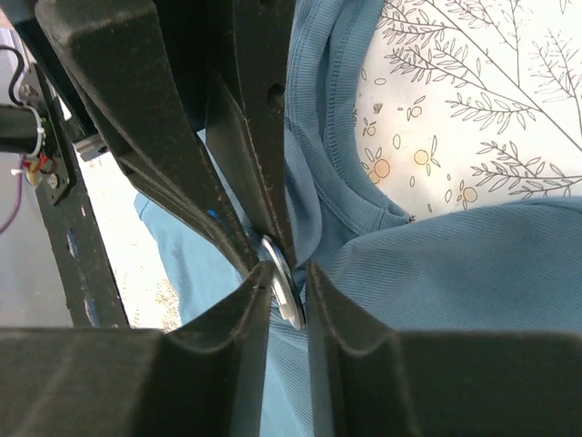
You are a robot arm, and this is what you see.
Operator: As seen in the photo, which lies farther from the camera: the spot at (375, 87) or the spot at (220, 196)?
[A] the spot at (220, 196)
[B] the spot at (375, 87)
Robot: [B]
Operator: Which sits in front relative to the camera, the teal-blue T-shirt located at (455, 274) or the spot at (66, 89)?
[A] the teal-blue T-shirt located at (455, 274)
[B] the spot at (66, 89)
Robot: [B]
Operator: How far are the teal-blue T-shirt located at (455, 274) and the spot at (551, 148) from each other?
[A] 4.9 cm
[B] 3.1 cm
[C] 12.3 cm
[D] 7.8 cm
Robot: [D]
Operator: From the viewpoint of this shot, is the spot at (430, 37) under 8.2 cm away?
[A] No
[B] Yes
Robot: [A]
